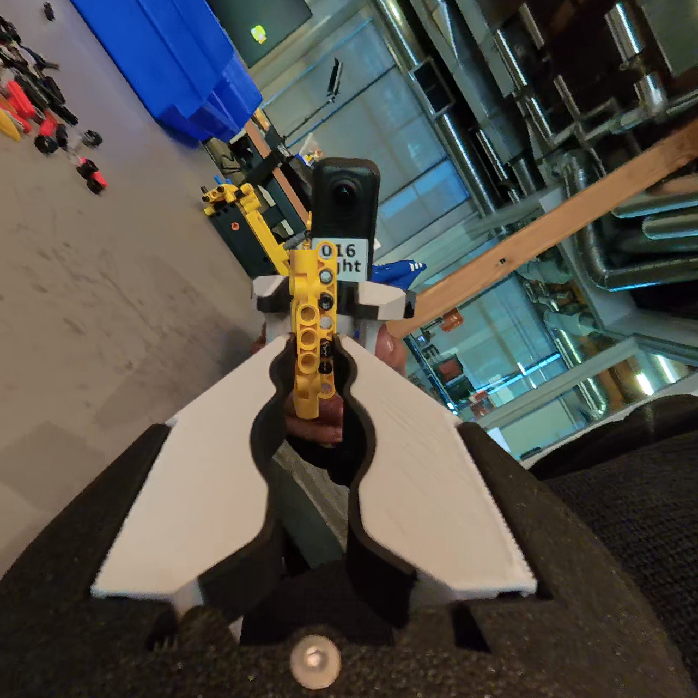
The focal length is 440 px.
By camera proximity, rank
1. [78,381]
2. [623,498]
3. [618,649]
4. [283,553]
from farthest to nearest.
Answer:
[283,553] > [623,498] > [78,381] > [618,649]

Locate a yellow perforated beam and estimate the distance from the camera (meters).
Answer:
(311, 340), 0.140 meters

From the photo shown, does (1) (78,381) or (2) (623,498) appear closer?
(1) (78,381)

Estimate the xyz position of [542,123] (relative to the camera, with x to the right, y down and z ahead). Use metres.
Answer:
(1.687, -1.976, 4.228)

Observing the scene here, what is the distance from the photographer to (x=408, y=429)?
94mm

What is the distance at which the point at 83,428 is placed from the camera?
13.1 centimetres

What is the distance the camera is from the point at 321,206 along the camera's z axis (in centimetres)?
30.3

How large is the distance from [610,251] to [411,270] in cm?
275.6

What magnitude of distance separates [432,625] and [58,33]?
444 mm

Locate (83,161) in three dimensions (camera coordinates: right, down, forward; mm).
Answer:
(-146, -101, 237)

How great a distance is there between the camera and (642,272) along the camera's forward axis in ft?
11.668

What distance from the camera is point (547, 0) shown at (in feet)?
12.864

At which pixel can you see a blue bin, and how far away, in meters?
(134,0), 0.411 meters

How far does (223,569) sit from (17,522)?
0.224ft

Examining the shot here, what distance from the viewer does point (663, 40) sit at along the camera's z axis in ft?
7.845

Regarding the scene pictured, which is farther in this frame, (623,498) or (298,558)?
(298,558)

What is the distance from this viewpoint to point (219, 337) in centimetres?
27.8

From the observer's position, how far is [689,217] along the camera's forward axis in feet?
8.786
